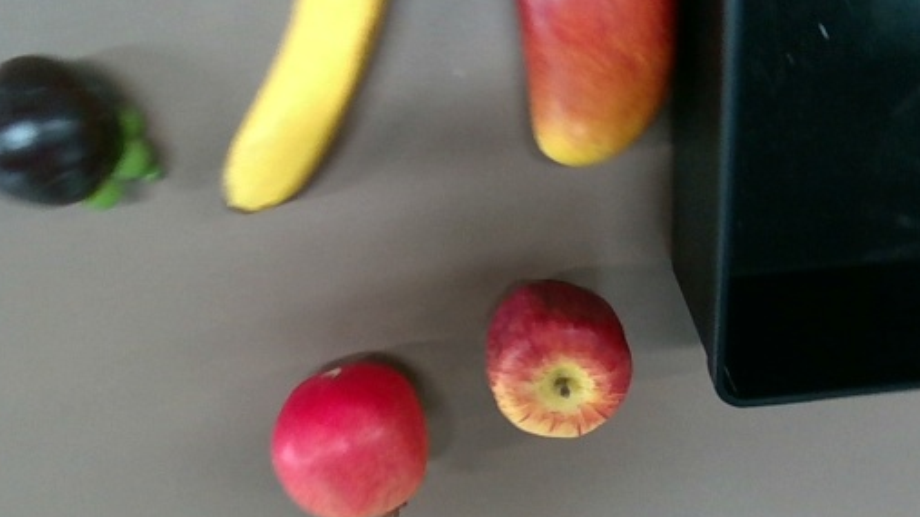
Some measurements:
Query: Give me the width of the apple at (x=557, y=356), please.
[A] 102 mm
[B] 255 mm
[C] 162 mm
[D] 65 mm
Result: [D] 65 mm
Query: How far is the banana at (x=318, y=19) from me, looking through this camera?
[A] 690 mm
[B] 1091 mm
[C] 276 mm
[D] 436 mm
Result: [C] 276 mm
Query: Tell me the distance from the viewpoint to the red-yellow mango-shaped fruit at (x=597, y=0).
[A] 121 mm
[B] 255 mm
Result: [B] 255 mm
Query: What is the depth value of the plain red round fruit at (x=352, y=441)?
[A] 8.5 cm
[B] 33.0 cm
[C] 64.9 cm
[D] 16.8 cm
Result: [B] 33.0 cm
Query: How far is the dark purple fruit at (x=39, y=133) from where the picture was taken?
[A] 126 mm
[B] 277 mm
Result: [B] 277 mm
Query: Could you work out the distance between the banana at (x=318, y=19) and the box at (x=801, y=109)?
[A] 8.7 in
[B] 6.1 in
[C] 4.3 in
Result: [A] 8.7 in
